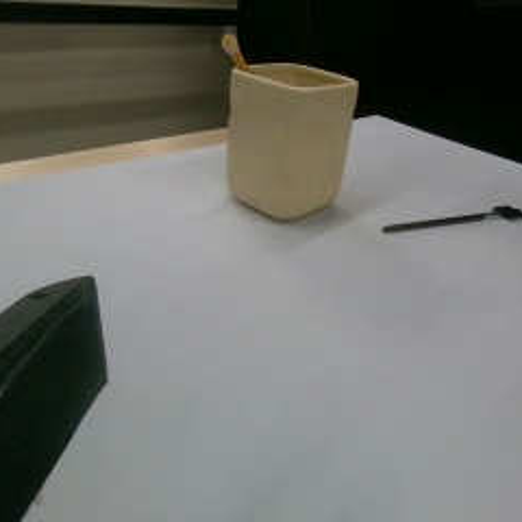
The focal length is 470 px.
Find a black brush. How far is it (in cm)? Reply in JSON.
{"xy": [453, 220], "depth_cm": 42.7}
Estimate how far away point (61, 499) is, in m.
0.18
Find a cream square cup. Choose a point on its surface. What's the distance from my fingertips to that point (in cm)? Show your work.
Where the fingertips would meet: at (324, 288), depth ≈ 11.2 cm
Cream square cup: at (290, 138), depth ≈ 35.0 cm
Ahead = object depth - fingertip depth = 35.0 - 11.2 = 23.8 cm
Right of the fingertips ≈ -0.2 cm
Down from the fingertips ≈ -9.7 cm
Distance = √(ahead² + right² + down²) = √(23.8² + (-0.2)² + (-9.7)²) = 25.7 cm
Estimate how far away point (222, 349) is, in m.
0.26
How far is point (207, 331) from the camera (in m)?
0.27
